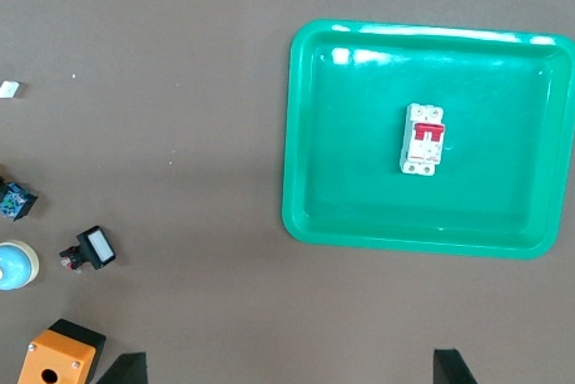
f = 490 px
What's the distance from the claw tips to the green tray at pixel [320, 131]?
roughly 445 mm
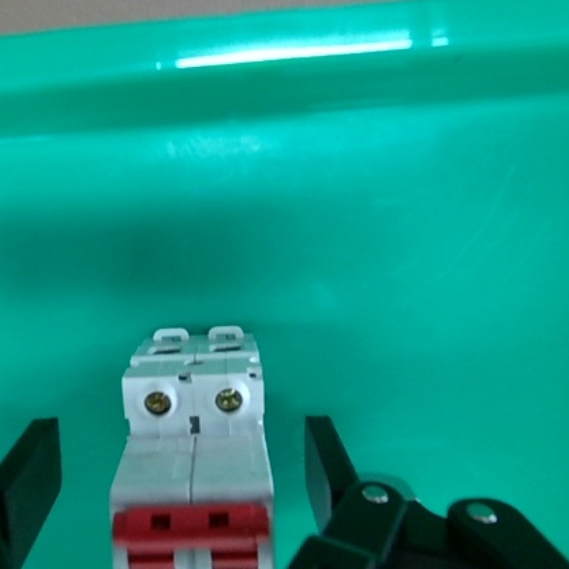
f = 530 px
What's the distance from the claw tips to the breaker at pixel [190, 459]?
roughly 37 mm
